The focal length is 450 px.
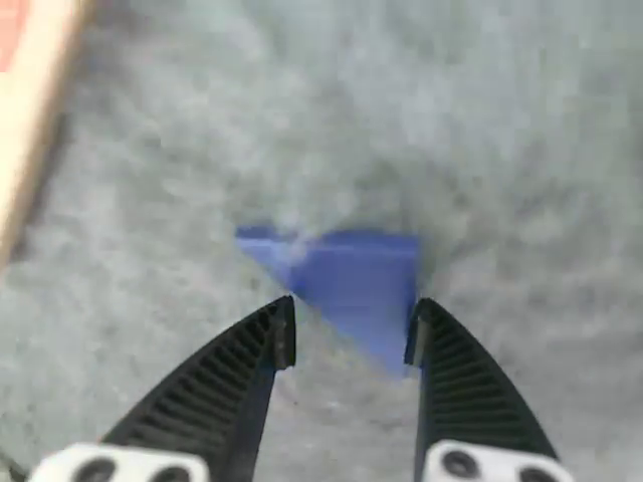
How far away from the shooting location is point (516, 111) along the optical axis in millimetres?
103

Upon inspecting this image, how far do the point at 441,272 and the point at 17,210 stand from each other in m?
0.12

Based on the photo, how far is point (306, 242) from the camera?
0.403 feet

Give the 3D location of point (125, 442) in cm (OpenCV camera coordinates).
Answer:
(-3.5, 3.4, 7.7)

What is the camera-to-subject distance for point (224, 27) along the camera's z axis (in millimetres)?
100

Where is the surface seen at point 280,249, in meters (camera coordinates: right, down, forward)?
(-0.014, 0.002, 0.123)

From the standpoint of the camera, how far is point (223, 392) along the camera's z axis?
0.299 ft

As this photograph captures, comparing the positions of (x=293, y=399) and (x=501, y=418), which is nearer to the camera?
(x=501, y=418)

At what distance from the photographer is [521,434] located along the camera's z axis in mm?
80

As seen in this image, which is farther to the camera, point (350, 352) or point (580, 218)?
point (350, 352)

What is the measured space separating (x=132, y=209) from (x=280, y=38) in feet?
0.20

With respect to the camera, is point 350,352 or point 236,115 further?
point 350,352

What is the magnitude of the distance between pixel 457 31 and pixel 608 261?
0.235 feet

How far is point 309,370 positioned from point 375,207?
0.202ft

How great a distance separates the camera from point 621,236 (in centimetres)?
11.6

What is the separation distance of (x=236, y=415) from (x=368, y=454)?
3.85 inches

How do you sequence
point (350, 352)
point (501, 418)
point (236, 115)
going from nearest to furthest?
point (501, 418), point (236, 115), point (350, 352)

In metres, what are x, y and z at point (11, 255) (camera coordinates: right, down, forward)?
(-0.094, 0.004, 0.133)

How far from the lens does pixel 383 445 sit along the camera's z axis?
163mm

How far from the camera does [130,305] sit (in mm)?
140

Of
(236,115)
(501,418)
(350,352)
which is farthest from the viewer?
(350,352)

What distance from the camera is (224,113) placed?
10.9 cm

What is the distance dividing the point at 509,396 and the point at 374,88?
0.07 m
